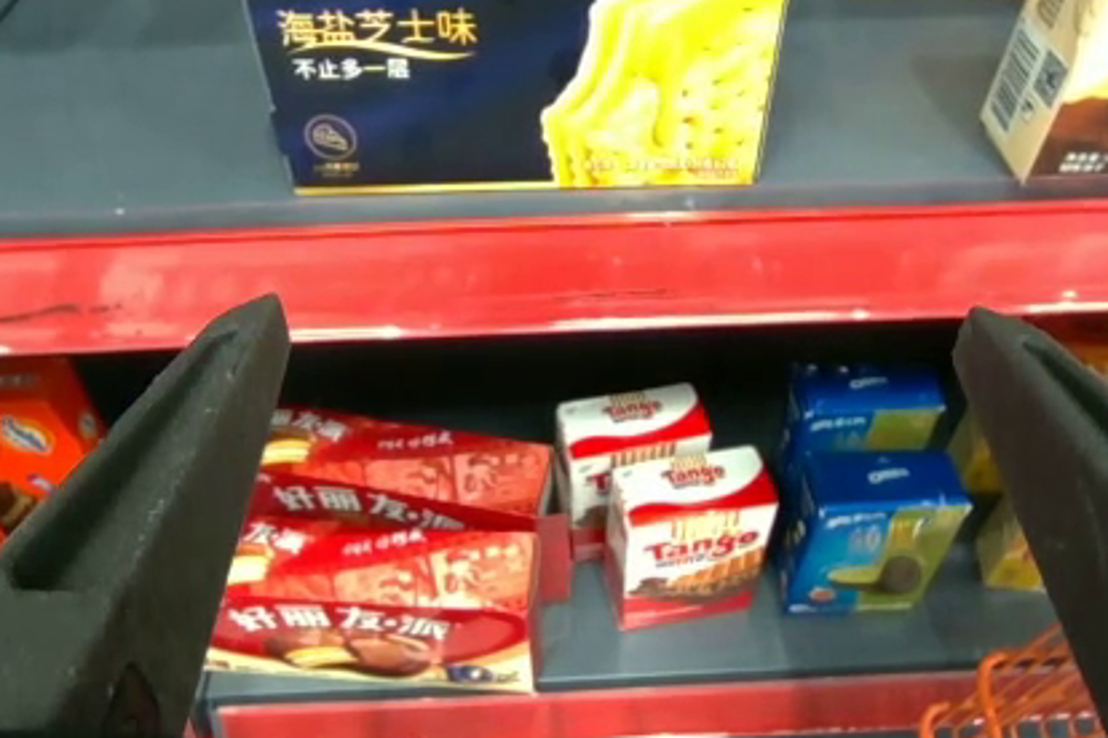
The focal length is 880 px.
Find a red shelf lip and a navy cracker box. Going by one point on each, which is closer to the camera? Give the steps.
Red shelf lip: at (638, 271), depth ≈ 32.8 cm
Navy cracker box: at (520, 22), depth ≈ 26.9 cm
Compare the depths: 26.9 < 32.8
Closer: navy cracker box
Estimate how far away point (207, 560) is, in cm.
9.2
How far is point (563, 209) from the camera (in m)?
0.32
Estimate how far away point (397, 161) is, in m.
0.30
